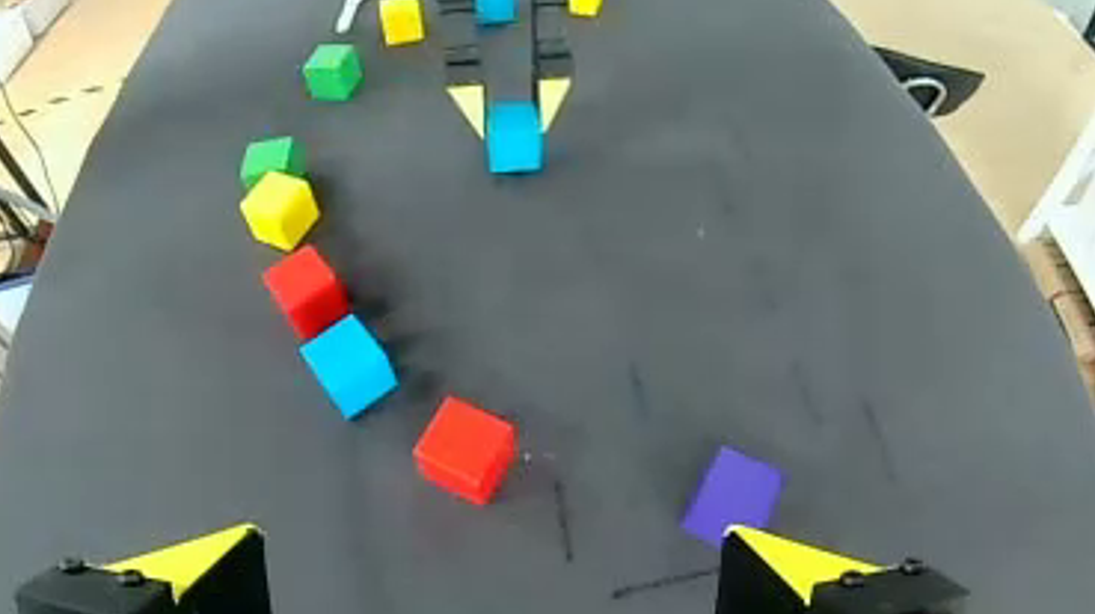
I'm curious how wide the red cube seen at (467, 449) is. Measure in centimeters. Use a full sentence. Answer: The real-world width of the red cube seen at (467, 449) is close to 3.5 cm.
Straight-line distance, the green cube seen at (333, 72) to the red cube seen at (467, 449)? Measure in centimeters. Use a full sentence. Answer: The real-world distance between the green cube seen at (333, 72) and the red cube seen at (467, 449) is approximately 29.6 cm.
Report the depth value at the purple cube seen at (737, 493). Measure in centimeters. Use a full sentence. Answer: From the viewpoint of this photo, the purple cube seen at (737, 493) is 22.9 cm away.
